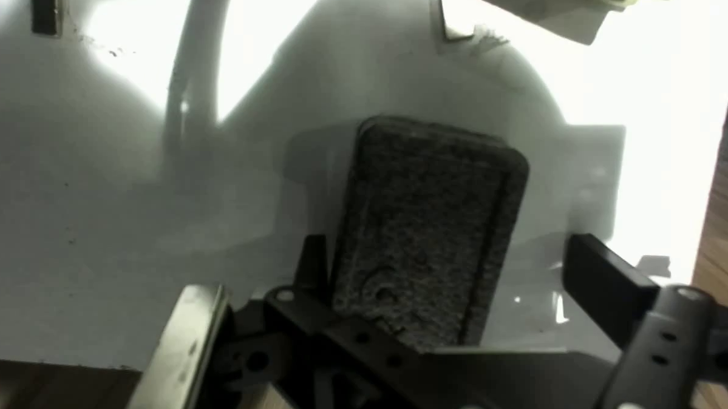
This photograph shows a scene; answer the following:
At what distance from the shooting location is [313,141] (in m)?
0.160

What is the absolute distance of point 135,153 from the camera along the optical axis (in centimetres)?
17.1

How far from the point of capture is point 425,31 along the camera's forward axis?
145 mm

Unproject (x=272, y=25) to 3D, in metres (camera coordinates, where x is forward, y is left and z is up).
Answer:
(0.150, 0.031, 0.060)

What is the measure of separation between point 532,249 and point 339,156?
0.249 ft

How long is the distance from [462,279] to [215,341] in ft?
0.271

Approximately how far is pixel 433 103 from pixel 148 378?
114 mm

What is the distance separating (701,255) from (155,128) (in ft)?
2.346

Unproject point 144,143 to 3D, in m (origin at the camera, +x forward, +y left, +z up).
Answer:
(0.169, 0.083, 0.023)

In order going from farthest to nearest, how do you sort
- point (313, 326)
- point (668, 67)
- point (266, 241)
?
1. point (266, 241)
2. point (668, 67)
3. point (313, 326)

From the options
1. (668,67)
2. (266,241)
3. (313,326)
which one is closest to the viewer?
(313,326)

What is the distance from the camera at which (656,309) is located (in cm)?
10.5

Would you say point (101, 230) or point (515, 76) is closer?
point (515, 76)

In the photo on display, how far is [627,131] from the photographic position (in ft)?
0.463

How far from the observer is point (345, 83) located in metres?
0.153

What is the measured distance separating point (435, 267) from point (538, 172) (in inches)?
1.87

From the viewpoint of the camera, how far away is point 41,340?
186mm

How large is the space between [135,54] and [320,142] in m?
0.072

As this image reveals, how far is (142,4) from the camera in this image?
0.152m

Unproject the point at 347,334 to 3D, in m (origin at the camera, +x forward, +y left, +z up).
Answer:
(0.091, 0.003, -0.026)

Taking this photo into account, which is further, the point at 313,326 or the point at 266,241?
the point at 266,241

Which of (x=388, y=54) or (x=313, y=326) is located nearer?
(x=313, y=326)

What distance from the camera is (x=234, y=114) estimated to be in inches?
6.36
